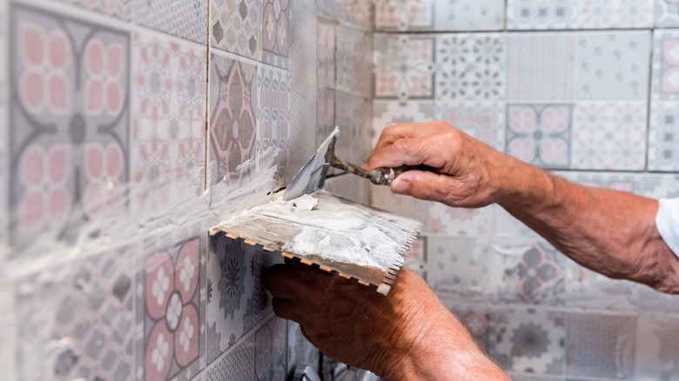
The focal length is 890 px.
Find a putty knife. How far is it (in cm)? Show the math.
Pixel: (328, 160)
Edges: (290, 181), (431, 167)
Size in the image = √((431 - 290)² + (181 - 167)²) = 142 px
Actual size ≈ 16.2 cm
Distance = focal length · actual size / size in the image = 890 · 16.2 / 142 = 101.5 cm
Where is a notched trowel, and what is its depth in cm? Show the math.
Pixel: (328, 228)
Edges: (220, 223), (408, 250)
Size in the image = √((408 - 220)² + (250 - 223)²) = 190 px
Actual size ≈ 18.7 cm
Distance = focal length · actual size / size in the image = 890 · 18.7 / 190 = 87.6 cm
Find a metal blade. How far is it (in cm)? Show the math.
Pixel: (311, 172)
Edges: (287, 200), (339, 129)
Size in the image = √((339 - 287)² + (200 - 129)²) = 88 px
Actual size ≈ 9.8 cm
Distance = focal length · actual size / size in the image = 890 · 9.8 / 88 = 99.1 cm
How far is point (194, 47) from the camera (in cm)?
77.9
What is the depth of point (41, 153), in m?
0.627
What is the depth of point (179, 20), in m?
0.755
